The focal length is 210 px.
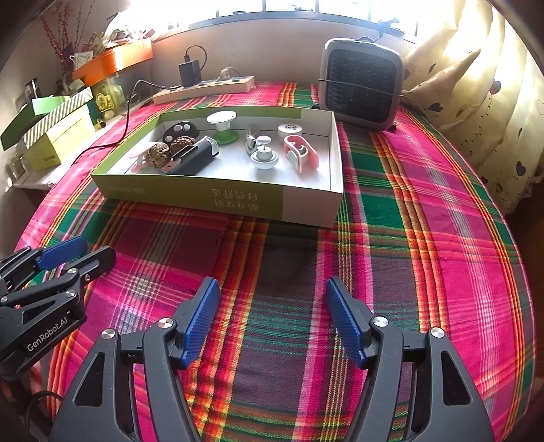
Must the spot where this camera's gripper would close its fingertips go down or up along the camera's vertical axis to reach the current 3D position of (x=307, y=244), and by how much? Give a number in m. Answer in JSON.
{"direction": "up", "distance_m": 0.025}

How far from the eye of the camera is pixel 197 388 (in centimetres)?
8.6

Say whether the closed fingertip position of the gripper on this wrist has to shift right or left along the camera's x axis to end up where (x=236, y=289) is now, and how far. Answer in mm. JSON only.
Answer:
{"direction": "left", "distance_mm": 22}

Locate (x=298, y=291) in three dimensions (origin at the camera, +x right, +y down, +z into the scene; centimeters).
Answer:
(1.7, 3.8, 12.3)

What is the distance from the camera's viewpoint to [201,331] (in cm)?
8.3

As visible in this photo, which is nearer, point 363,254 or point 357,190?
point 363,254

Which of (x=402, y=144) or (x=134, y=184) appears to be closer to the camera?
(x=134, y=184)

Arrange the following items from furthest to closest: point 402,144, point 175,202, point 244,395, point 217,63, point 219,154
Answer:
1. point 217,63
2. point 402,144
3. point 219,154
4. point 175,202
5. point 244,395

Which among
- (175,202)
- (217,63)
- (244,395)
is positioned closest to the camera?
(244,395)

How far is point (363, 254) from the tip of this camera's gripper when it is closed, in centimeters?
6.7

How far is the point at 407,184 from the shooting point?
0.605 ft

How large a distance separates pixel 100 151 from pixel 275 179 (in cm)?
34.5

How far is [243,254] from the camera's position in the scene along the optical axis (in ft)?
0.460

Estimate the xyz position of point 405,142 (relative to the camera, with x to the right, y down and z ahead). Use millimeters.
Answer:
(202, -129, 248)

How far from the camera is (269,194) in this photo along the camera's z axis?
0.443ft

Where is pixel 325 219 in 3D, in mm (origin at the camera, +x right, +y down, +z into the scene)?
(38, -6, 143)

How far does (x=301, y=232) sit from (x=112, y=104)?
66.8cm

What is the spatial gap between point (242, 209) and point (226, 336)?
8.8 centimetres

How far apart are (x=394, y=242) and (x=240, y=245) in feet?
0.383

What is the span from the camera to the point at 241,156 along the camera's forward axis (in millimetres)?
210

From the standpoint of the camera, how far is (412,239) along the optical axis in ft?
0.468

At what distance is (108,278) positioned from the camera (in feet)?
0.413

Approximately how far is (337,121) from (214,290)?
0.927ft

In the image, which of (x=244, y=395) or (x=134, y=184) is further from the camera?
(x=134, y=184)

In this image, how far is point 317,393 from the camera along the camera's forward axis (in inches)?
3.32

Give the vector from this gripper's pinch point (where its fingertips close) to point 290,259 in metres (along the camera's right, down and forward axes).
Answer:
(0.012, -0.016, 0.008)

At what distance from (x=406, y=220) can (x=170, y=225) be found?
0.199 meters
